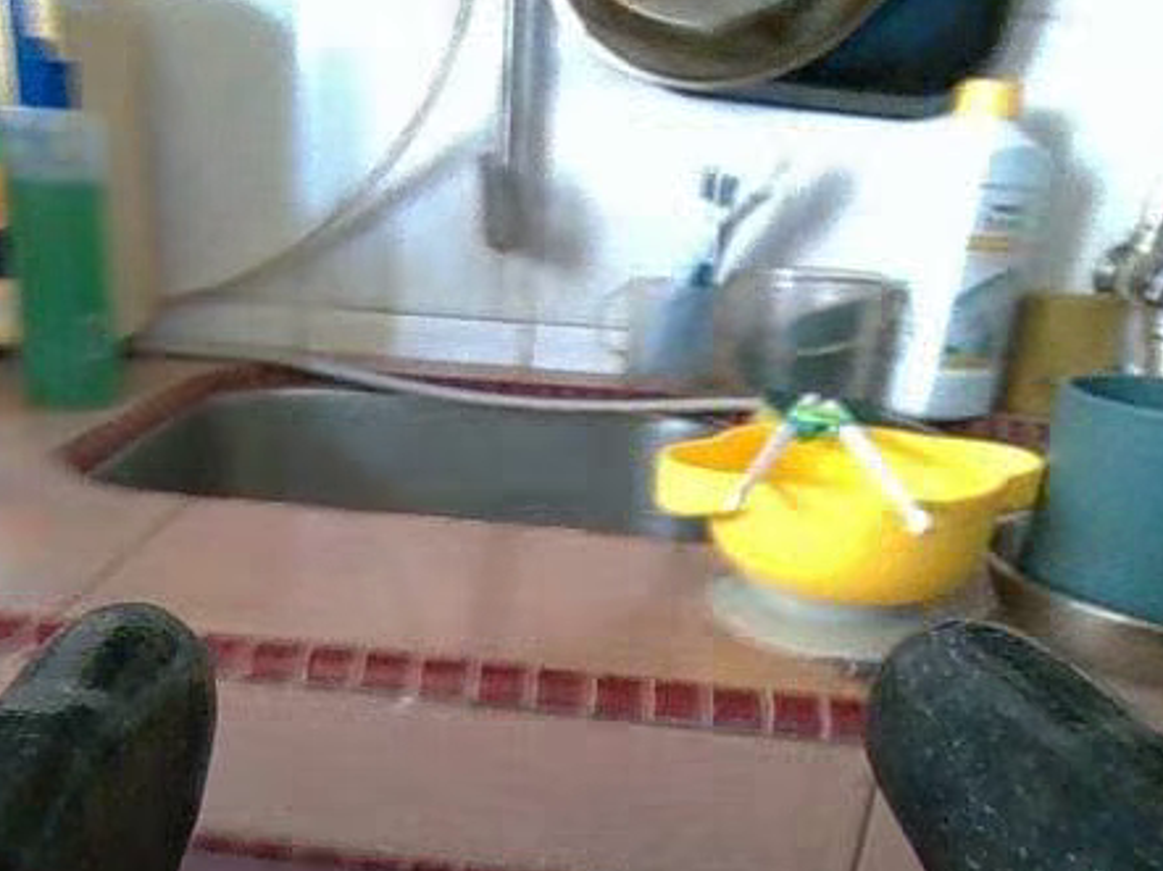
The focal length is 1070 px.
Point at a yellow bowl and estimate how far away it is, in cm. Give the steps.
Pixel: (840, 506)
Edges: (653, 471), (991, 539)
Size in the image = √((991 − 653)² + (539 − 471)²) = 345 px
True size ≈ 11.8 cm
Distance from the camera = focal length × true size / size in the image = 1070 × 11.8 / 345 = 36.6 cm
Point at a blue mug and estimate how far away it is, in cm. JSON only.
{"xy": [1161, 490], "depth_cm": 35.4}
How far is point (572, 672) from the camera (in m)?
0.361
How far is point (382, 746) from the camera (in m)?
0.359
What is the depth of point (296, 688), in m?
0.356
